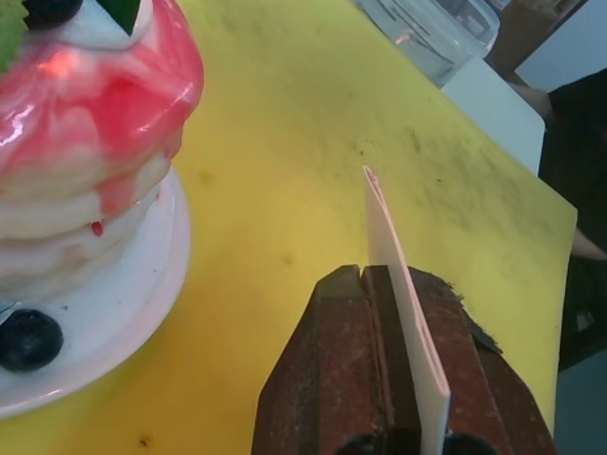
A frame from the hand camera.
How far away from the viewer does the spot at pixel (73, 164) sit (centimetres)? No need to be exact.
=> 8 centimetres
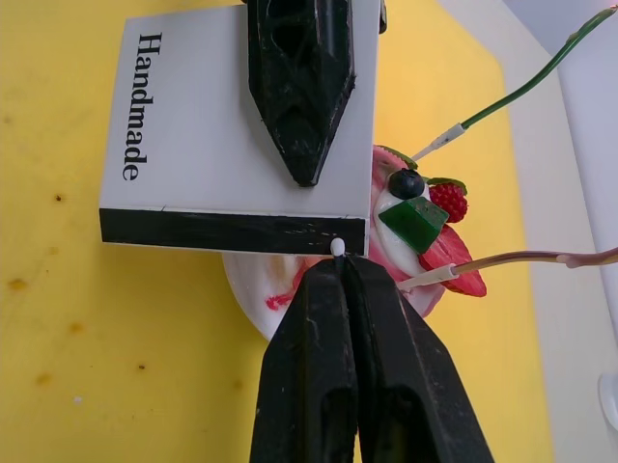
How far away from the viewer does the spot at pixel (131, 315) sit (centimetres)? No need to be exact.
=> 17 centimetres
